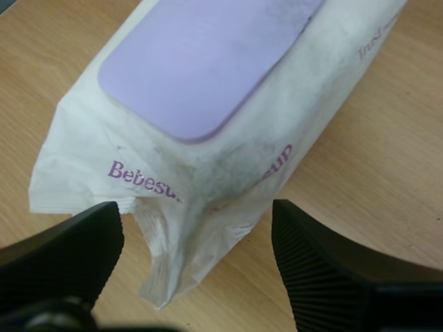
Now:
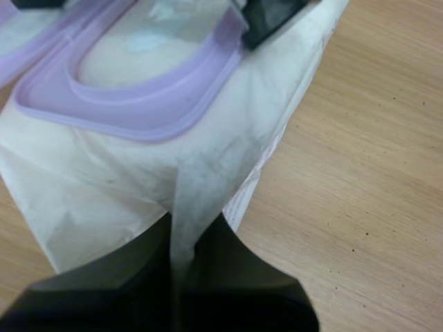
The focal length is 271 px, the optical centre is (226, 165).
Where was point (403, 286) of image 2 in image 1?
out of view
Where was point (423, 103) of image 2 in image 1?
out of view
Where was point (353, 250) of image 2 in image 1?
[439, 219]
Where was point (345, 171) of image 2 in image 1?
out of view
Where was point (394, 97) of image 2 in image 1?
out of view
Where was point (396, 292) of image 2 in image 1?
out of view
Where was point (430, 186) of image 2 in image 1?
out of view
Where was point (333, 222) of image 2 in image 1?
[424, 189]
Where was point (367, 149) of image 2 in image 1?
out of view
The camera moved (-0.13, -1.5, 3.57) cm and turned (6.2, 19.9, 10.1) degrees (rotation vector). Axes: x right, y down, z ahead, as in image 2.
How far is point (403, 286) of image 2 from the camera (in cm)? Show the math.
Same point in image 1: out of view, so can't triangulate
Depth by eye ≈ 14.6 cm
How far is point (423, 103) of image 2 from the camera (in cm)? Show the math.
Same point in image 1: out of view, so can't triangulate
Depth by eye ≈ 20.7 cm
